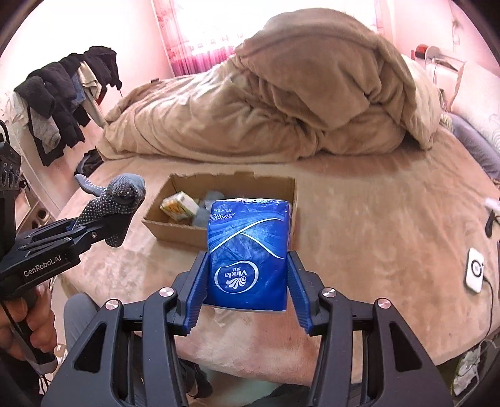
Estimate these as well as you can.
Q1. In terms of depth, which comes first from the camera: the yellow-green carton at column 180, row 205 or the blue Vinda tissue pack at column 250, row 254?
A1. the blue Vinda tissue pack

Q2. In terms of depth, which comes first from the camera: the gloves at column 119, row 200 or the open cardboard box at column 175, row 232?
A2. the gloves

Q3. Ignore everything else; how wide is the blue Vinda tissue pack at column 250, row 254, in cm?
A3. 4.8 cm

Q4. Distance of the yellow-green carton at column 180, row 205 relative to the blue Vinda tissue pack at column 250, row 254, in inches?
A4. 9.5 in

